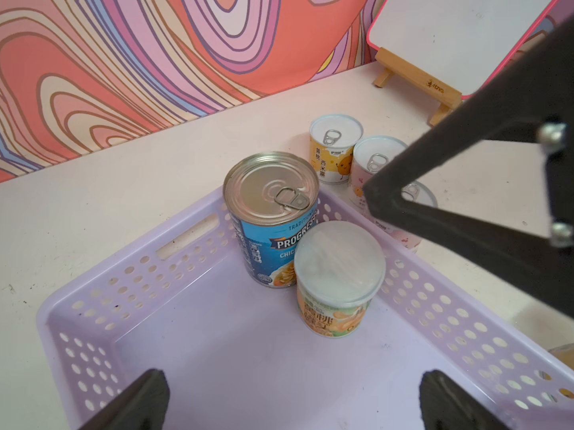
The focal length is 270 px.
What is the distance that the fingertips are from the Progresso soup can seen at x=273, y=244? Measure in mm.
About 144 millimetres.
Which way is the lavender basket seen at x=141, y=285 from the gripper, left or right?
Left.
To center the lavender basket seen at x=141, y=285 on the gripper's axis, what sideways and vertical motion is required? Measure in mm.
Left by 142 millimetres; down by 65 millimetres.
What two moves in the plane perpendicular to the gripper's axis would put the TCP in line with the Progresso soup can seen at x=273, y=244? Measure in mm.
Left by 16 millimetres; down by 24 millimetres.
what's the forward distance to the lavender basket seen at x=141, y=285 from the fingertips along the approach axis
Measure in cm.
About 14.1 centimetres.
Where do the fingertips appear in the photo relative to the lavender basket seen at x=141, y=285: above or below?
Below.
